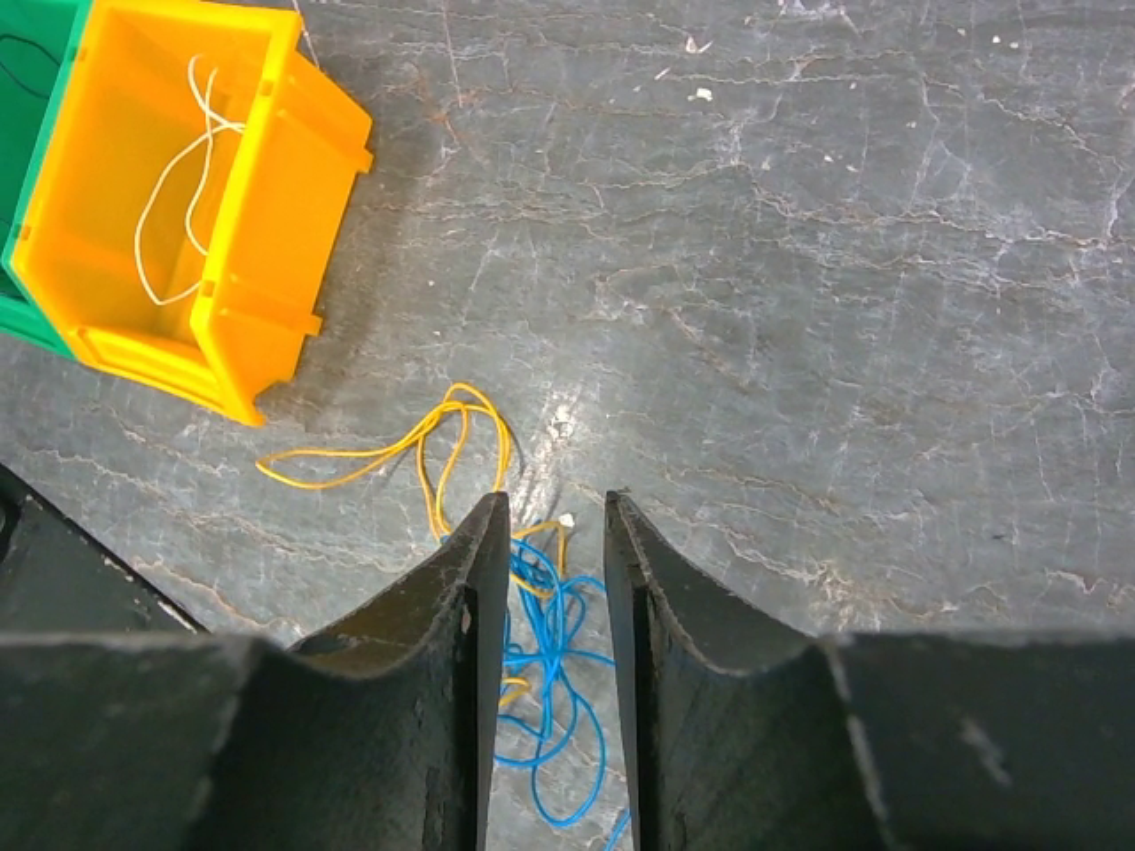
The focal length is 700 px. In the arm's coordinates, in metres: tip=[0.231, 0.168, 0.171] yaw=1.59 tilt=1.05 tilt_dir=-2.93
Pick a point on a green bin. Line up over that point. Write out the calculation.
Green bin: pixel (41, 31)
Spot straight below the gripper: (671, 516)
Offset right in the picture ≈ -0.329 m
Offset up in the picture ≈ 0.268 m
Picture right, in the arm's axes = (cos(yaw), sin(yaw)) = (cos(1.59), sin(1.59)) = (-0.019, 1.000)
Picture up, in the arm's axes = (-sin(yaw), cos(yaw)) = (-1.000, -0.019)
Move = offset right × picture right + offset up × picture up = -0.329 × (-0.019, 1.000) + 0.268 × (-1.000, -0.019) = (-0.262, -0.334) m
New position = tip + move = (0.231, 0.168) + (-0.262, -0.334) = (-0.031, -0.166) m
Length of the move = √((-0.262)² + (-0.334)²) = 0.424 m
Lined up to begin with (within 0.02 m)? 0.424 ≥ 0.02, so no
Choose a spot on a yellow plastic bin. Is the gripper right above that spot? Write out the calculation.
Yellow plastic bin: pixel (222, 344)
Spot straight below the gripper: (671, 516)
Offset right in the picture ≈ -0.181 m
Offset up in the picture ≈ 0.074 m
Picture right, in the arm's axes = (cos(yaw), sin(yaw)) = (cos(1.59), sin(1.59)) = (-0.019, 1.000)
Picture up, in the arm's axes = (-sin(yaw), cos(yaw)) = (-1.000, -0.019)
Move = offset right × picture right + offset up × picture up = -0.181 × (-0.019, 1.000) + 0.074 × (-1.000, -0.019) = (-0.071, -0.182) m
New position = tip + move = (0.231, 0.168) + (-0.071, -0.182) = (0.160, -0.014) m
Length of the move = √((-0.071)² + (-0.182)²) = 0.195 m
Lined up (within 0.02 m)? 0.195 ≥ 0.02, so no
